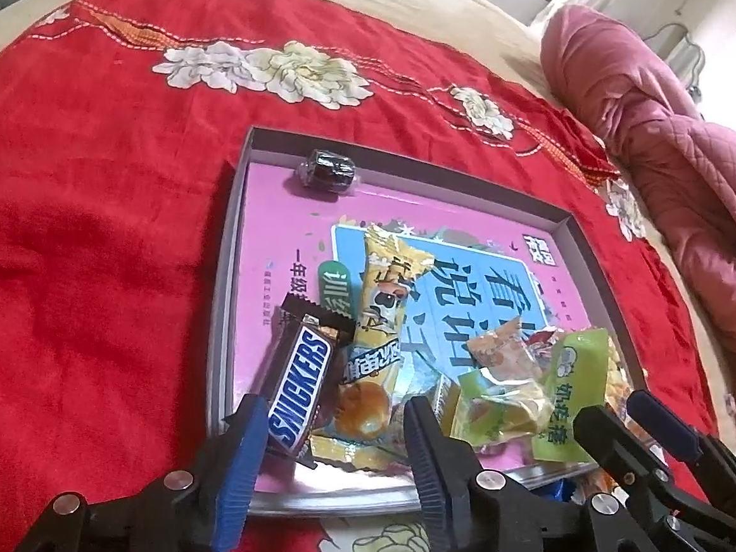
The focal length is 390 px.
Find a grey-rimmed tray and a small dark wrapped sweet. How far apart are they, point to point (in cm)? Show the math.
Grey-rimmed tray: at (227, 276), depth ≈ 18.1 cm
Small dark wrapped sweet: at (327, 169), depth ≈ 24.1 cm
Difference across the image ≈ 8.7 cm
Depth difference = 24.1 - 18.1 = 6.0 cm
Straight-line distance = sqrt(difference across the image^2 + depth difference^2) = sqrt(8.7^2 + 6.0^2) = 10.6 cm
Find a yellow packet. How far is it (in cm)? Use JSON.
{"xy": [379, 327], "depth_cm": 17.3}
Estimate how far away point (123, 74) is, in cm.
25.6
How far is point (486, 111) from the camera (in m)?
0.429
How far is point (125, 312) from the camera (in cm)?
16.9
